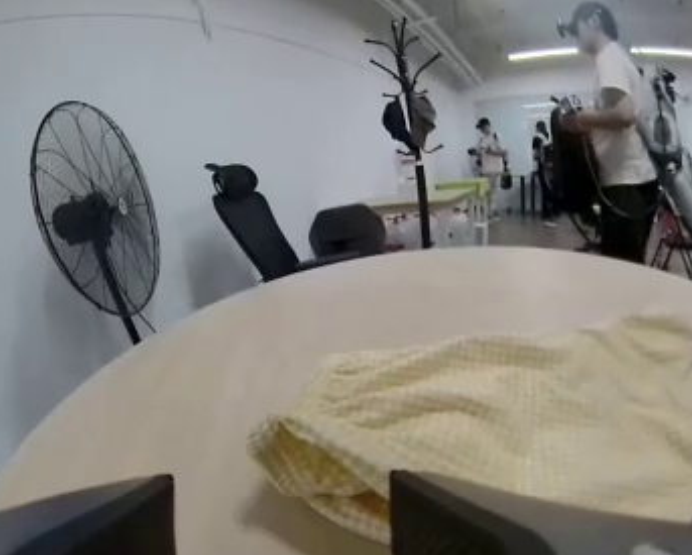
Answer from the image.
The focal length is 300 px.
Input: Estimate how far from the lens the black standing fan @ 91,223 is. (in feet) Roughly is fine.
Output: 3 feet
Input: What distance separates point 247,360 from the camera in feet? Roughly is fine.
Output: 1 foot
Input: The coat stand @ 410,91 further away than point 372,190?
Output: No
Input: Next: point 184,307 or point 109,455, which is closer to the camera?
Output: Point 109,455
